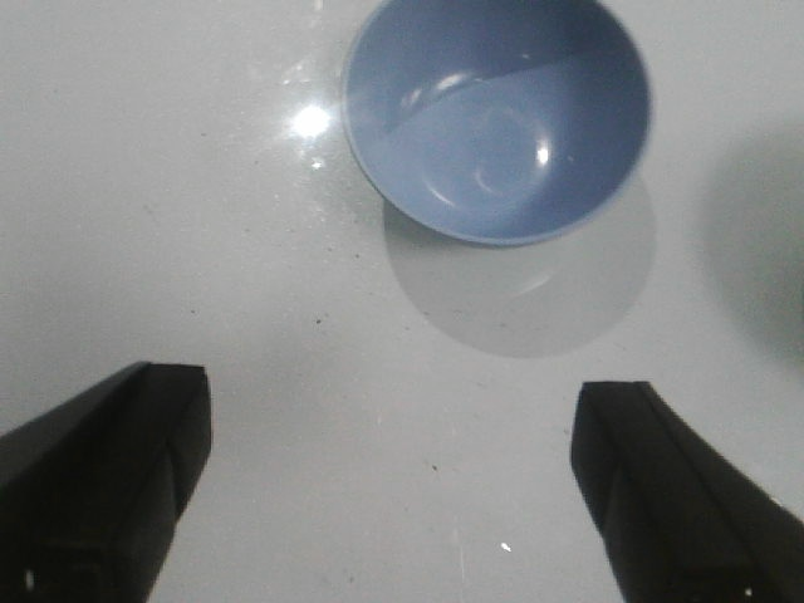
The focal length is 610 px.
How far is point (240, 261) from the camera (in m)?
0.314
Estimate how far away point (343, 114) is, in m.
0.268
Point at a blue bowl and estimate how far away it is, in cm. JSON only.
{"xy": [498, 113], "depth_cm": 32.5}
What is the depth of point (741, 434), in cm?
28.2
